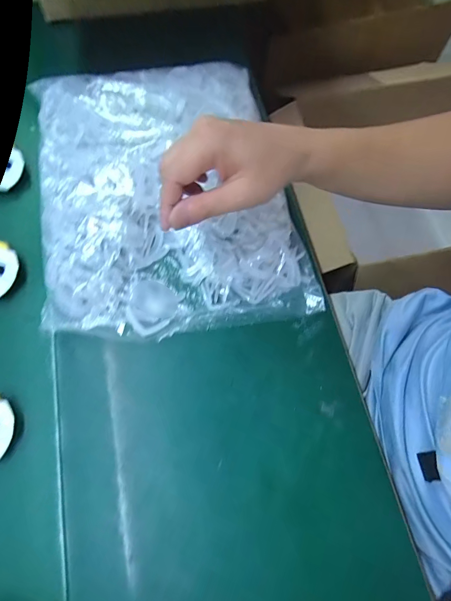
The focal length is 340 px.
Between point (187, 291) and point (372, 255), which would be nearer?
point (187, 291)

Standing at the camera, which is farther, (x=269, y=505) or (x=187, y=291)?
(x=187, y=291)

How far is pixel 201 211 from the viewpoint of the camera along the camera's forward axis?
0.282m

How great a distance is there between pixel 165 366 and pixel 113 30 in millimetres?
664

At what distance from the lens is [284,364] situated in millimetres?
351

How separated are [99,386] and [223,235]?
21.0 cm

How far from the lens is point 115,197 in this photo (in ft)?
1.260

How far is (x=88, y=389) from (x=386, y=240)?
55.5cm

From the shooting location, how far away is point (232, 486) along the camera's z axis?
1.024 feet

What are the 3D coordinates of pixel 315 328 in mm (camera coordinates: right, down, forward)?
(98, 30, 365)

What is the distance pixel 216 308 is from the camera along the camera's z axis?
36.8 centimetres

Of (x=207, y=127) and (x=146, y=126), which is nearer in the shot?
(x=207, y=127)

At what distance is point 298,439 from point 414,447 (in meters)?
0.116

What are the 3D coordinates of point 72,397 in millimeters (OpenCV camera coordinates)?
(-156, 99, 344)

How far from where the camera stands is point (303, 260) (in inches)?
14.67

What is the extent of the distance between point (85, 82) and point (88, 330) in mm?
332

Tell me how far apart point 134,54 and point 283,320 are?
644 mm

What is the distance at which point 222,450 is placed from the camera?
32.3cm

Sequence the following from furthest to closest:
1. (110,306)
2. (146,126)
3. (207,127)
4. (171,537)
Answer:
(146,126) → (110,306) → (171,537) → (207,127)

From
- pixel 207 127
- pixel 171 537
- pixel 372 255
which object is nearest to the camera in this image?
pixel 207 127

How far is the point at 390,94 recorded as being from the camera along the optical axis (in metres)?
0.652

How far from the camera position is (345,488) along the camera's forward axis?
314 millimetres

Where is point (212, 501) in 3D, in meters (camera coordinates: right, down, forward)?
(-0.012, 0.183, 0.307)
